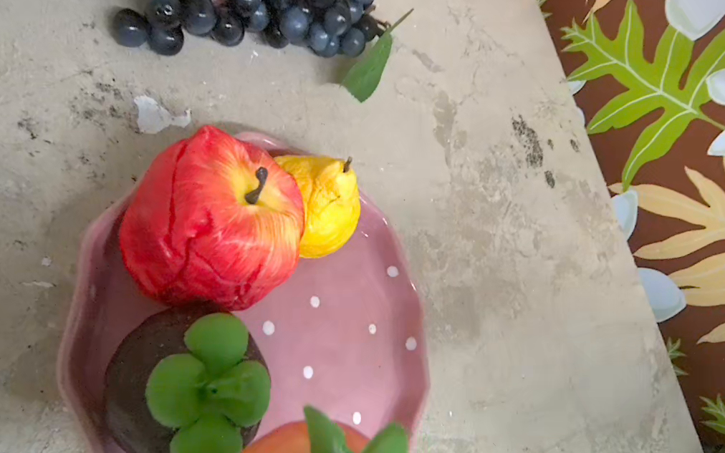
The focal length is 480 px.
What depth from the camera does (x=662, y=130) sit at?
627 millimetres

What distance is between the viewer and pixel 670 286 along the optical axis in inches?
25.03

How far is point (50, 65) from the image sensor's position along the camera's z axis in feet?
0.753

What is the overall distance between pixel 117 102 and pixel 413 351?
0.210 meters

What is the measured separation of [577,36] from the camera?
699mm

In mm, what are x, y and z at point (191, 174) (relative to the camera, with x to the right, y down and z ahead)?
(-63, -18, 177)

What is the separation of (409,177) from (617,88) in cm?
45.2

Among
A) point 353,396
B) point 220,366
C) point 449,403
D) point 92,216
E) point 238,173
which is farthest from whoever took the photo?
point 449,403

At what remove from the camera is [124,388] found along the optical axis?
16.6 cm

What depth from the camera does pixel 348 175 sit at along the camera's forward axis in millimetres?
232

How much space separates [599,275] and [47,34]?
52.2cm

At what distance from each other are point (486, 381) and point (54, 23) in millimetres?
340

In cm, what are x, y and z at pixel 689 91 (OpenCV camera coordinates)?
(40.7, -15.7, 60.1)

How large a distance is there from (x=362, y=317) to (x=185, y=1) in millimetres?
192

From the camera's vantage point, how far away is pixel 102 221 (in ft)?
0.655

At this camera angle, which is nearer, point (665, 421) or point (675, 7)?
point (665, 421)

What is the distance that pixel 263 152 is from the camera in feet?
0.674

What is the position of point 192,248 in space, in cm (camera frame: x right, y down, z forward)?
(-6.3, 0.8, 17.9)

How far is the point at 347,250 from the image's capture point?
0.979 ft

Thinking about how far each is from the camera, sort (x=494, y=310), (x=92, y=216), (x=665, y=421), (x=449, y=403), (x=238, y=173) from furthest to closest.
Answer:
(x=665, y=421) > (x=494, y=310) > (x=449, y=403) > (x=92, y=216) > (x=238, y=173)

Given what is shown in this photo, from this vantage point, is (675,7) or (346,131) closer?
(346,131)

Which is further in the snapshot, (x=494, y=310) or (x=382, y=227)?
(x=494, y=310)

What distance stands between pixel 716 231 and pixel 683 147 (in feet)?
0.342
